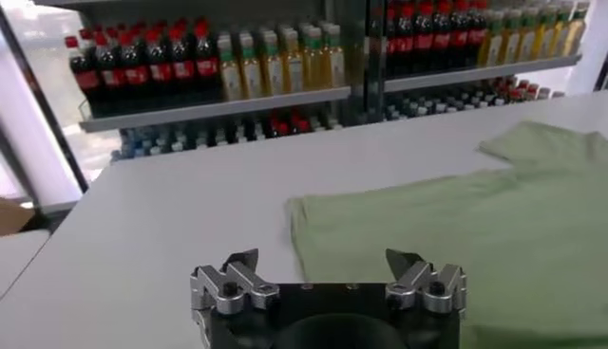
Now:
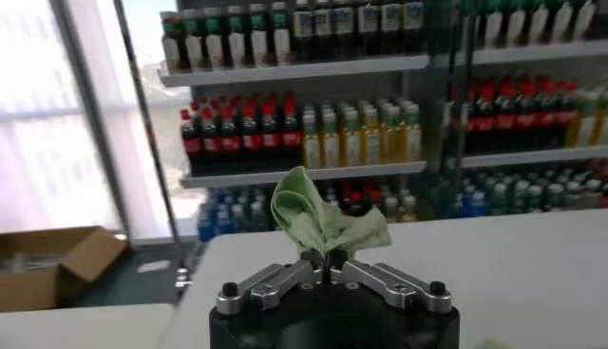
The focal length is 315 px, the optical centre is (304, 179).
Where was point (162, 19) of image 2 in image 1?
out of view
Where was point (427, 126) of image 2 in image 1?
[349, 50]
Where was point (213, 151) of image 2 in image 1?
[115, 85]
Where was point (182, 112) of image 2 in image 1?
[68, 39]
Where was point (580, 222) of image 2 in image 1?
[484, 116]
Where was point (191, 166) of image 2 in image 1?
[91, 106]
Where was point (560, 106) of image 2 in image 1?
[473, 25]
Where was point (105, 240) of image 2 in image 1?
[8, 211]
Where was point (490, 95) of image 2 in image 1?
[410, 14]
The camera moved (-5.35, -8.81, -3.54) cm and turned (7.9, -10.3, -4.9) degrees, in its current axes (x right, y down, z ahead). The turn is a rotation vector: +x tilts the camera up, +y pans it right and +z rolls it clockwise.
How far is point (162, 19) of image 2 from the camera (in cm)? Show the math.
Match in image 1: out of view, so can't triangulate
Estimated depth ~ 99.3 cm
